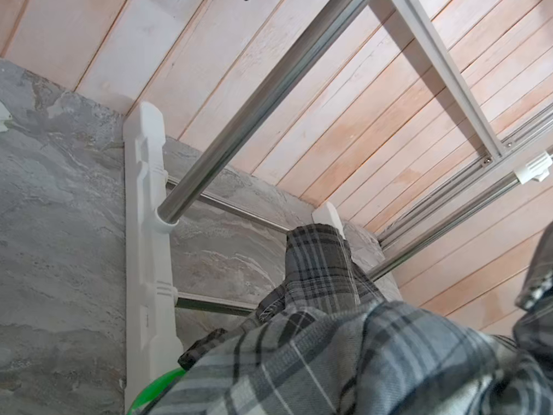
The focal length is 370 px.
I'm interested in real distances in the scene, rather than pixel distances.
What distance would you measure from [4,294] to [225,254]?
23.5cm

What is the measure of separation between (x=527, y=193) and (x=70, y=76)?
0.86 metres

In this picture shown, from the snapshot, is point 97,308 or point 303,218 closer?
point 97,308

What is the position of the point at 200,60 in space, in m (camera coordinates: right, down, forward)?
(-0.096, -0.184, 0.553)

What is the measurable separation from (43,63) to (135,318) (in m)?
0.32

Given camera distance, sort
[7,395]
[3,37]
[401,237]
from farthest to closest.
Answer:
[401,237] → [3,37] → [7,395]

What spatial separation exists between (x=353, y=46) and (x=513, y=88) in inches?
15.17

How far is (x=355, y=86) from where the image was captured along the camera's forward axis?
0.63 metres

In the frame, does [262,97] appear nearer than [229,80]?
Yes

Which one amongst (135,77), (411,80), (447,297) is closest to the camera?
(135,77)

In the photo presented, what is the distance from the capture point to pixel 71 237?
0.41 m

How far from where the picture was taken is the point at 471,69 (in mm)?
647

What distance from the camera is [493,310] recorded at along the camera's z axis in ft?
2.48

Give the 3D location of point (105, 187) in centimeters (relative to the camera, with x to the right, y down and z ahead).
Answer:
(-18.6, -1.8, 47.1)

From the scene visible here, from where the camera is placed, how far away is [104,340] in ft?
1.19

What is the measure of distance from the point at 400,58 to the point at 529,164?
27.2 centimetres

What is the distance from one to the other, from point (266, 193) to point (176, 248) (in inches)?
10.04

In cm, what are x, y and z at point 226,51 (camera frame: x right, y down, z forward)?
(-6.1, -19.8, 55.1)

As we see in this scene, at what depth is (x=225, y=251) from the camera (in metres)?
0.53

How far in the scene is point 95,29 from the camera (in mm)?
503

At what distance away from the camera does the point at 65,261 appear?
15.25 inches

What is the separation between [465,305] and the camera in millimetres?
804

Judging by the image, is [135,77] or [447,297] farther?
[447,297]
